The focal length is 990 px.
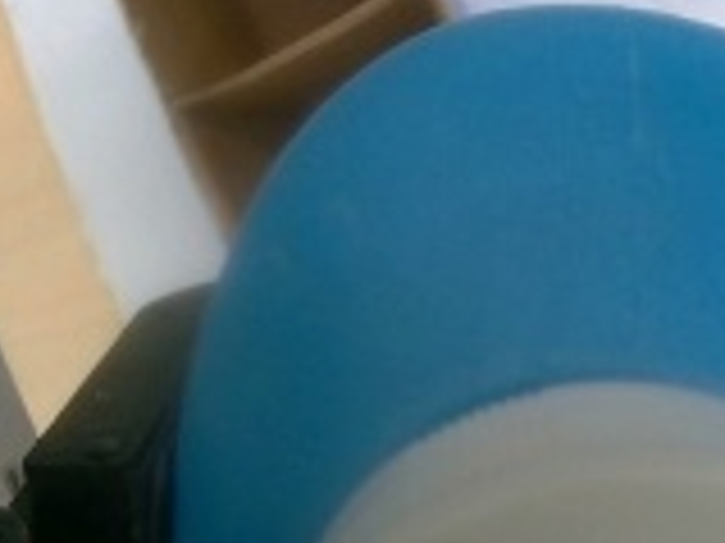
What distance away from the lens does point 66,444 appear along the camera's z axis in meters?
0.09

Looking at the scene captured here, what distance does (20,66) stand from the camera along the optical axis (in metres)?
0.54

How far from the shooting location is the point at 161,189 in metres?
0.53

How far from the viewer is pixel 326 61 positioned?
35.8cm

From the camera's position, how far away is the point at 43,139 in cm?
54.7

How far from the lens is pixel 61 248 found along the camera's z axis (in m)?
0.56

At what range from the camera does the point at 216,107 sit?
14.14 inches

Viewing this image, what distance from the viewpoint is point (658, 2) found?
45.9 cm

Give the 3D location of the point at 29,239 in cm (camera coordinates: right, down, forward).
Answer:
(-18.4, -1.8, 55.9)

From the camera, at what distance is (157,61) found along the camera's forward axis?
344mm

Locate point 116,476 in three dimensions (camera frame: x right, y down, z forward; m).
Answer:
(-0.021, 0.018, 0.087)
